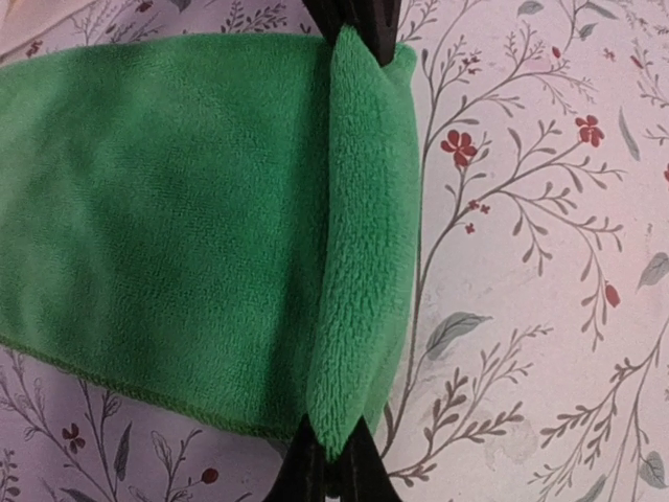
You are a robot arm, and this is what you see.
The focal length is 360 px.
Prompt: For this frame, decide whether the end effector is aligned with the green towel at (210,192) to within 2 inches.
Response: no

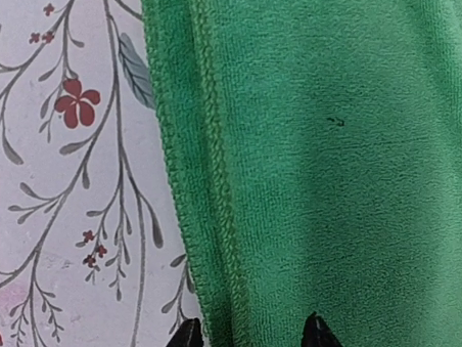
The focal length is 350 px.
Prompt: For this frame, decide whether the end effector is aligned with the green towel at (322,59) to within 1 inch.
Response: no

